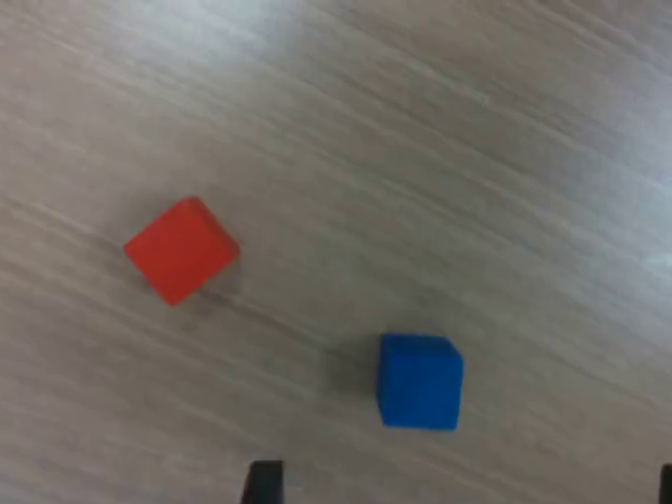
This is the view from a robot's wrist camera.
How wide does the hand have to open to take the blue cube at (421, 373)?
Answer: 2.9 cm
